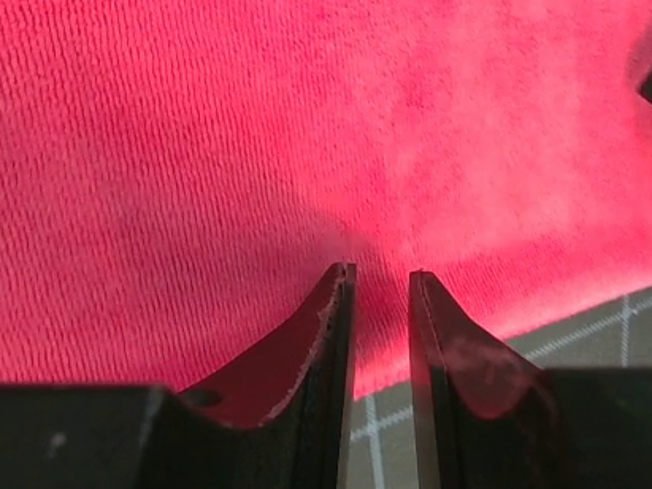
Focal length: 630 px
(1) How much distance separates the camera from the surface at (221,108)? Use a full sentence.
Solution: From the lens, the surface at (221,108) is about 14.0cm away.
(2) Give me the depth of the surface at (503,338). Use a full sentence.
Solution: From the viewpoint of this photo, the surface at (503,338) is 20.1cm away.
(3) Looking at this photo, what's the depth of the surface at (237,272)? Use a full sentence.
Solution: The surface at (237,272) lies at roughly 15.2cm from the camera.
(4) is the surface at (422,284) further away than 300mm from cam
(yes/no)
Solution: no
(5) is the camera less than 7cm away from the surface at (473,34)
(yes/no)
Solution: no
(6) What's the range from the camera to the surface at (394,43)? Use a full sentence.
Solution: In camera coordinates, the surface at (394,43) has a depth of 15.5cm.
